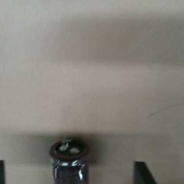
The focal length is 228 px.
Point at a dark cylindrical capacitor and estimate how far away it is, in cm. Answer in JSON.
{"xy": [68, 183], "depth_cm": 15.9}
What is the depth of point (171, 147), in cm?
17.4
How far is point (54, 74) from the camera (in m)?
0.169
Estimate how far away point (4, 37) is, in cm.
16.6
